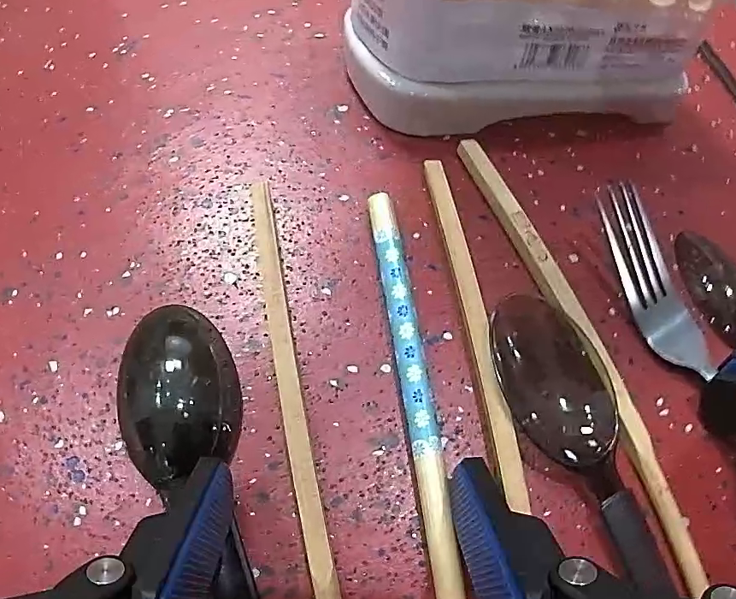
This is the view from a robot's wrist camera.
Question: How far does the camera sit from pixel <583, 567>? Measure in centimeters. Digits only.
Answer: 7.5

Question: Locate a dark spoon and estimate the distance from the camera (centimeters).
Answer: <180, 391>, 12.8 cm

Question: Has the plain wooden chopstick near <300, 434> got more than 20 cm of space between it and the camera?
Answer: no

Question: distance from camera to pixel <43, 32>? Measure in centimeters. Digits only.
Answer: 24.2

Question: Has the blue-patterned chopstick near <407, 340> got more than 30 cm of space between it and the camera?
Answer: no

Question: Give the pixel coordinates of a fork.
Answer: <667, 325>

